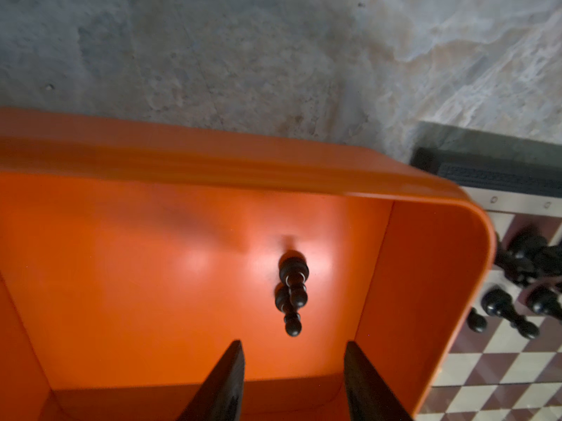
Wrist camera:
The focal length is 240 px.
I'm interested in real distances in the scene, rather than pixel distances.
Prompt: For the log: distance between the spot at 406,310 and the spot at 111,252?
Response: Approximately 13.7cm.

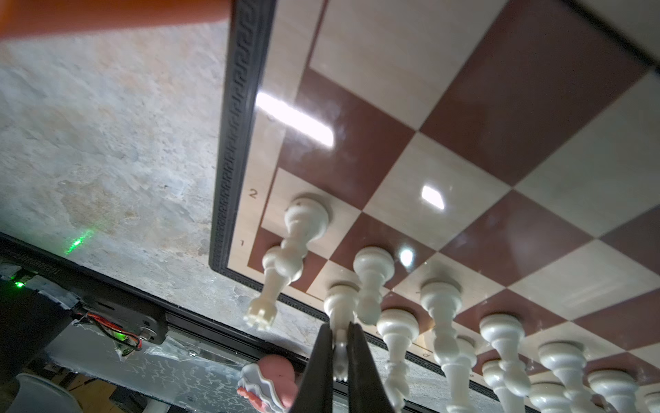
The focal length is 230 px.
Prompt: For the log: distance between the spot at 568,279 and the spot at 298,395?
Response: Approximately 9.4cm.

